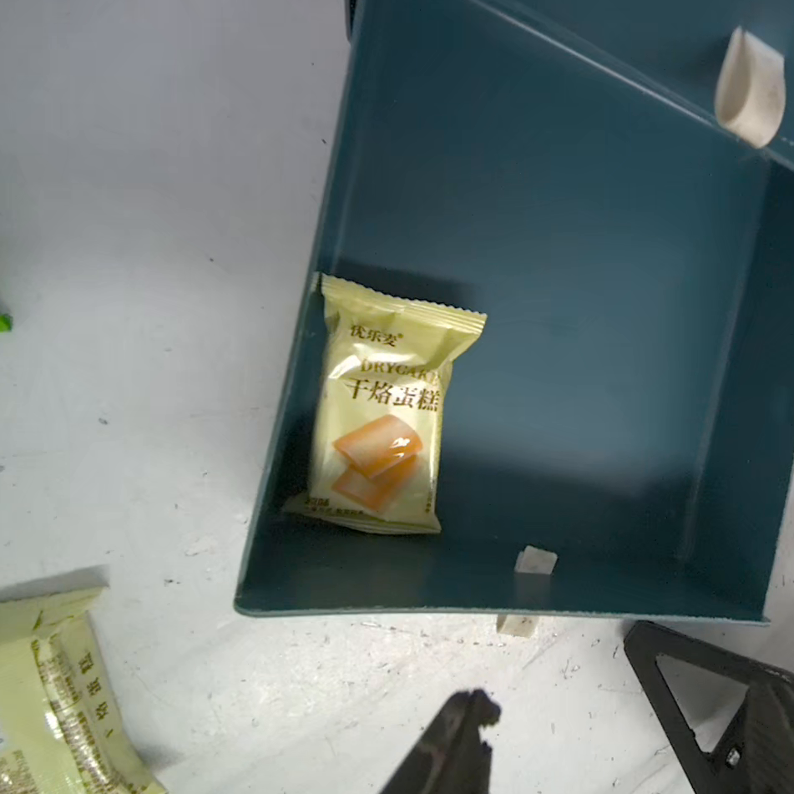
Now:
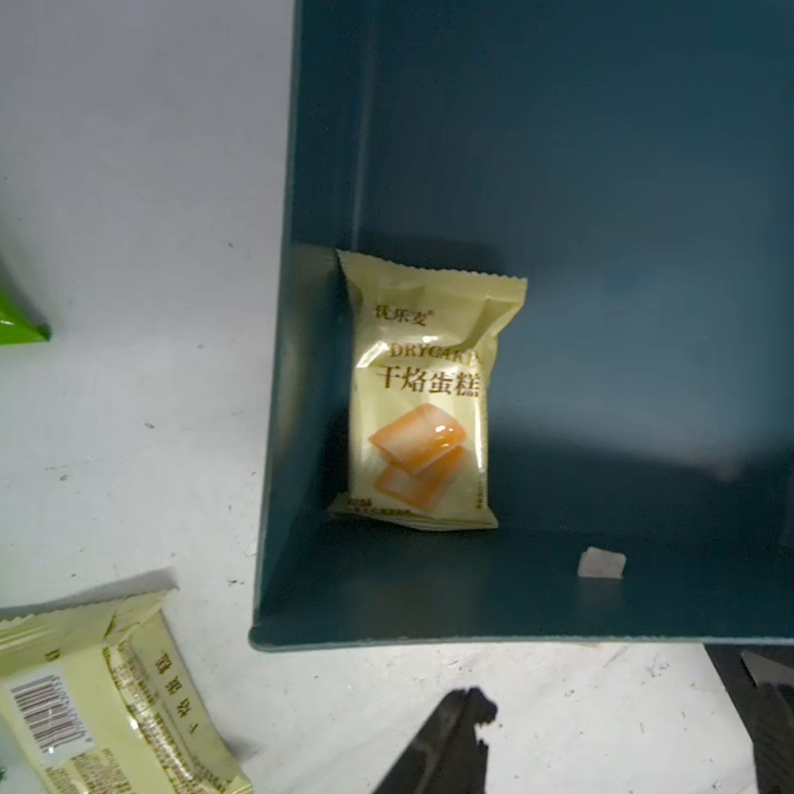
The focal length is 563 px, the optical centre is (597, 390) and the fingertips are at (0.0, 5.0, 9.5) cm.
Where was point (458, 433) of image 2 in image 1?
[415, 443]
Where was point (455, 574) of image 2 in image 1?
[402, 570]
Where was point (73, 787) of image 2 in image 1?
out of view
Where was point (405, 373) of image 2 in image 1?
[373, 386]
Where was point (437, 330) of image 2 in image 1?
[404, 351]
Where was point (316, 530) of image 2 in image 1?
[268, 528]
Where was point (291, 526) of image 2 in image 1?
[260, 517]
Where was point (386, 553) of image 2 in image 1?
[341, 548]
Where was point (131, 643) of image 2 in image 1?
[60, 637]
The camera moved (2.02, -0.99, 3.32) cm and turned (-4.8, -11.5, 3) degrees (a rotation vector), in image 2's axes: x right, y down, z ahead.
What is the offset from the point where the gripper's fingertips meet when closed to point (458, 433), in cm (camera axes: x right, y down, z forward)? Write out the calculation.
Same point in image 1: (415, 443)
Lens distortion: small
Corrected for the turn = (415, 443) rotated by (4.8, 11.5, -3) degrees = (536, 400)
Disparity in x = 536 - 458 = 78 px
Pixels from centre = 536 - 597 = -61 px
Depth = (focal length × move right - pixels from centre × move ahead) / disparity = (563 × 2.02 - (-61) × 3.32) / 78 = (1137.26 - (-202.52)) / 78 = 1339.78 / 78 = 17.2 cm
Right of the camera = (x - centre x) × depth / focal length = (458 - 597) × 17.2 / 563 = -4.2 cm
Down from the camera = (y - centre y) × depth / focal length = (433 - 390) × 17.2 / 563 = 1.3 cm
From the fingertips = (right, down, depth) - fingertips = (-4.2, 1.3, 17.2) - (0.0, 5.0, 9.5) = (-4.2, -3.7, 7.7) cm
Would the fingertips close on that exact spot? no
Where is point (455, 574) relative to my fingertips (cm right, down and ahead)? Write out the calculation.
Same point in image 1: (402, 570)
Lens distortion: small
Corrected for the turn = (402, 570) rotated by (4.8, 11.5, -3) degrees = (532, 519)
Disparity in x = 532 - 455 = 77 px
Pixels from centre = 532 - 597 = -65 px
Depth = (focal length × move right - pixels from centre × move ahead) / disparity = (563 × 2.02 - (-65) × 3.32) / 77 = (1137.26 - (-215.8)) / 77 = 1353.06 / 77 = 17.6 cm
Right of the camera ≈ -4.5 cm
Down from the camera ≈ 5.4 cm
From the fingertips = (right, down, depth) - fingertips = (-4.5, 5.4, 17.6) - (0.0, 5.0, 9.5) = (-4.5, 0.4, 8.1) cm
Would the fingertips close on that exact spot? no
